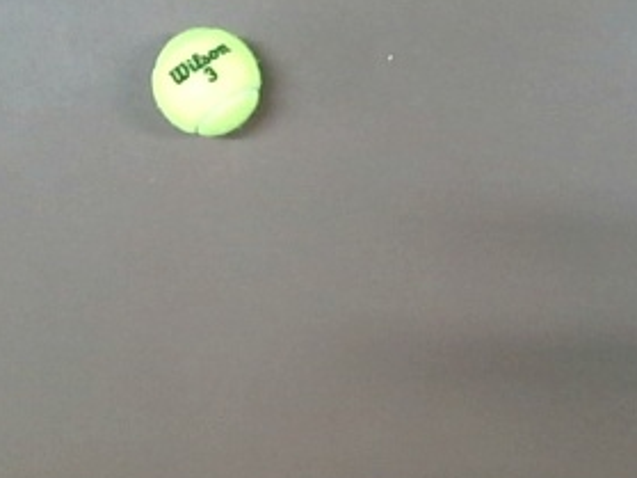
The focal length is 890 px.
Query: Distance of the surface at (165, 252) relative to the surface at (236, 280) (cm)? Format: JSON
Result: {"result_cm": 5.3}
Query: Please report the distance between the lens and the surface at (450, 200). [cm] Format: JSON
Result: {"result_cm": 61.8}
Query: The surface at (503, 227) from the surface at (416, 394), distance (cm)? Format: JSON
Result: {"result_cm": 13.5}
